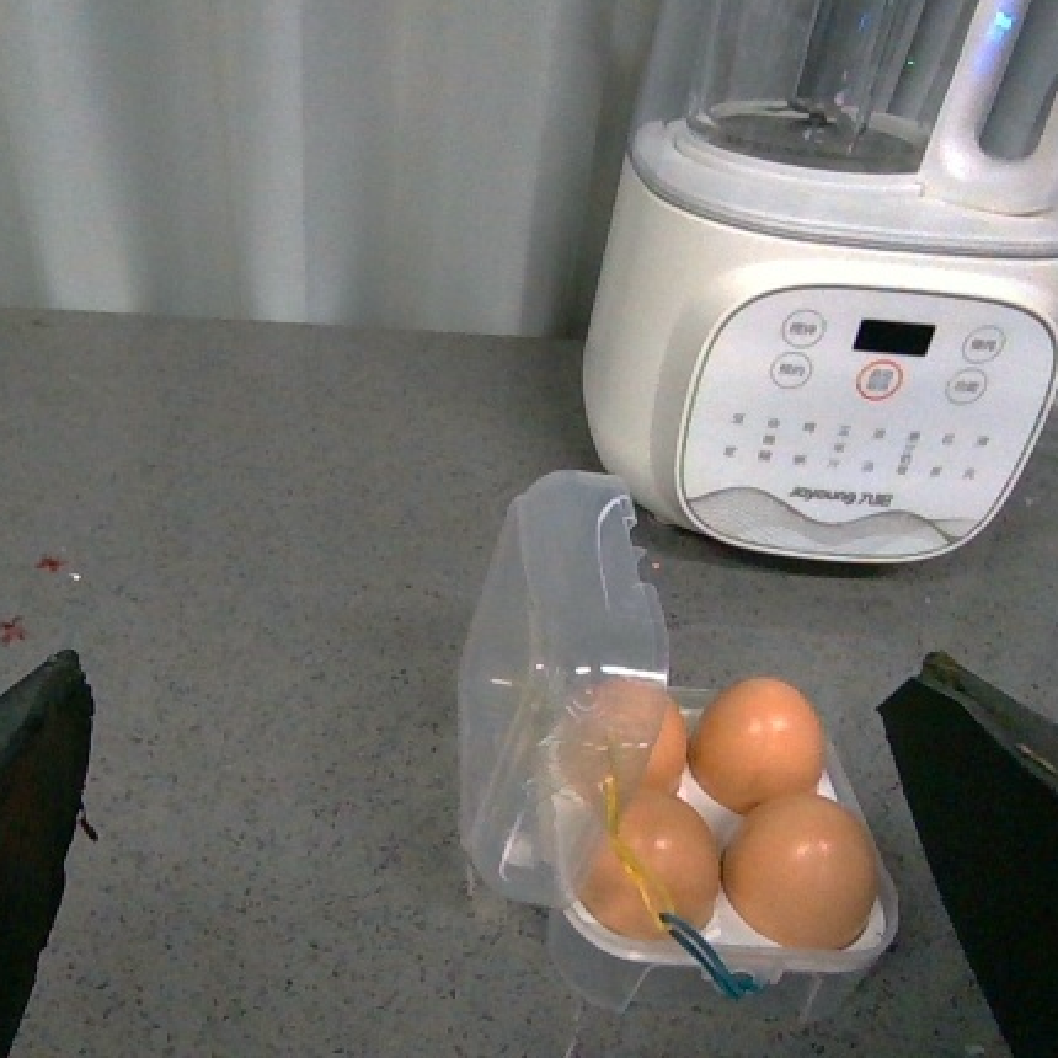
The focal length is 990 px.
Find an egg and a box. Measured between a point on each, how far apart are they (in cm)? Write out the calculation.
Egg: at (800, 874), depth ≈ 27.4 cm
Box: at (569, 621), depth ≈ 24.0 cm
Gap in the image plane ≈ 10.4 cm
Depth gap = 27.4 - 24.0 = 3.4 cm
Straight-line distance = √(gap in the image plane² + depth gap²) = √(10.4² + 3.4²) = 10.9 cm
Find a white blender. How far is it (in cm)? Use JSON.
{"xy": [837, 284], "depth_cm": 39.4}
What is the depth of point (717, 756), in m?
0.323
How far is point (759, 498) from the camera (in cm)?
44.8
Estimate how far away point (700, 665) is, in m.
0.428
